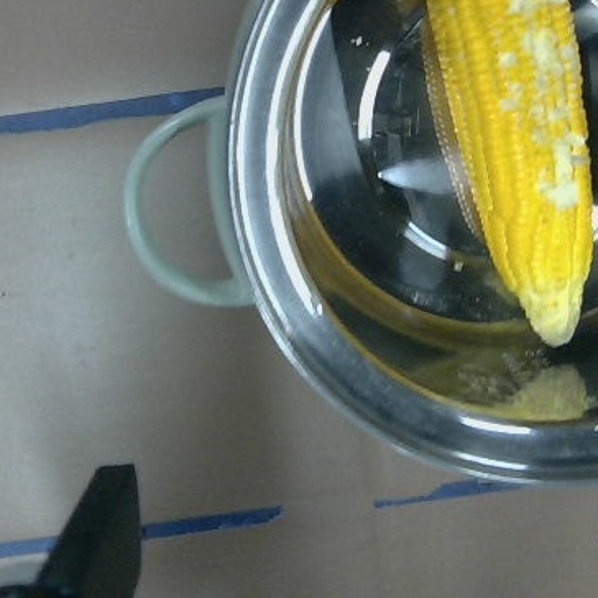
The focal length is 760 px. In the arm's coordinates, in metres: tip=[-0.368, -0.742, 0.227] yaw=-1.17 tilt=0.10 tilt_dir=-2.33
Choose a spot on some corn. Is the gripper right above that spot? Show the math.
Corn: at (506, 71)
Where the gripper would land: (331, 317)
Gap right in the picture ≈ 0.064 m
Gap up in the picture ≈ 0.079 m
Picture right, in the arm's axes = (cos(yaw), sin(yaw)) = (cos(-1.17), sin(-1.17)) = (0.390, -0.921)
Picture up, in the arm's axes = (-sin(yaw), cos(yaw)) = (0.921, 0.390)
Move = gap right × picture right + gap up × picture up = 0.064 × (0.390, -0.921) + 0.079 × (0.921, 0.390) = (0.098, -0.028) m
Goal = tip + move = (-0.368, -0.742) + (0.098, -0.028) = (-0.270, -0.770) m
Length of the move = √(0.098² + (-0.028)²) = 0.102 m
Lined up (within 0.02 m)? 0.102 ≥ 0.02, so no
